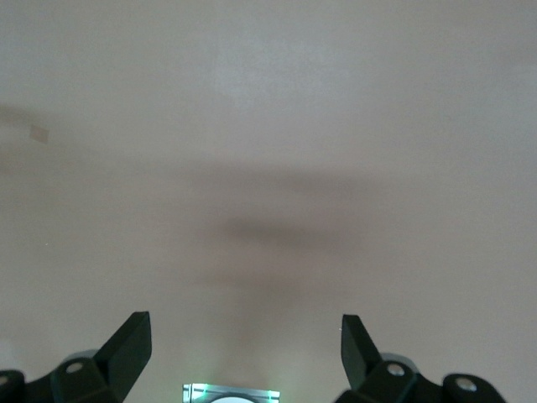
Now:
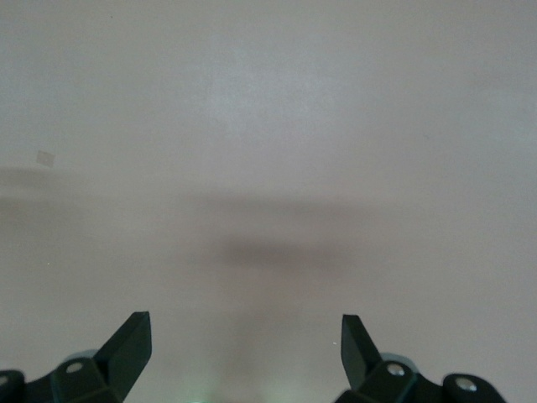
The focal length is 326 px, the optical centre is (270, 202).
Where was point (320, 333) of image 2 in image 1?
[325, 318]
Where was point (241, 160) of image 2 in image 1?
[248, 139]
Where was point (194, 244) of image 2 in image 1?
[197, 227]
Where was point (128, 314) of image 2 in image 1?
[130, 295]
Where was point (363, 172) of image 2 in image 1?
[378, 154]
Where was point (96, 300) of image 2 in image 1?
[98, 281]
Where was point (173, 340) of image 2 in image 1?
[176, 322]
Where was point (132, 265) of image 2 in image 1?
[133, 247]
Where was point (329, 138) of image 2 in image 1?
[343, 117]
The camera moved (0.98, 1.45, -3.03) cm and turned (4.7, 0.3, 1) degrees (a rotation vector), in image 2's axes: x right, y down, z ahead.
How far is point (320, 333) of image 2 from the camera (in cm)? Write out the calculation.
Match in image 1: (325, 318)
Lens distortion: small
With the camera's turn undone = (325, 318) rotated by (-4.7, -0.3, -1) degrees = (327, 348)
Parallax in y = 348 − 333 = 15 px
Pixels from centre = 348 − 202 = 146 px
Depth = (focal length × move down − pixels from centre × move ahead) ÷ parallax = (326 × 1.45 − 146 × (-3.03)) ÷ 15 = (472.7 − (-442.38)) ÷ 15 = 915.08 ÷ 15 = 61.0 cm
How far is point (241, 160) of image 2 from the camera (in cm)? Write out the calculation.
Match in image 1: (248, 139)
Lens distortion: small
With the camera's turn undone = (248, 139) rotated by (-4.7, -0.3, -1) degrees = (246, 167)
Parallax in y = 167 − 160 = 7 px, too small to triangulate
Estimated depth ≈ 55.9 cm
